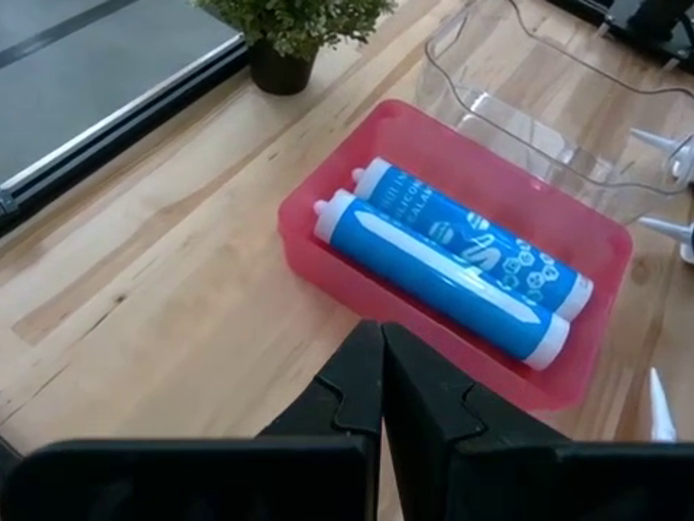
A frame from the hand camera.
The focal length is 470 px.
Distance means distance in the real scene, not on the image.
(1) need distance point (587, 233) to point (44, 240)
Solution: The distance is about 46.9 centimetres.
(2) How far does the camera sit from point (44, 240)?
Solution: It's about 38.5 centimetres away.
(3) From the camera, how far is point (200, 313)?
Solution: Looks like 37.7 centimetres.
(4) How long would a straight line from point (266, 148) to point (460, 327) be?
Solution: Around 26.0 centimetres, point to point.
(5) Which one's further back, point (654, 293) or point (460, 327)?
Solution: Looks like point (654, 293).
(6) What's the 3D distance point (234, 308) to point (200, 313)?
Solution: ~2.8 centimetres
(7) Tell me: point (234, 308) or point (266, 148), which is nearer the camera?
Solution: point (234, 308)
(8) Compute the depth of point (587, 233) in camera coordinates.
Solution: 42.0 centimetres.
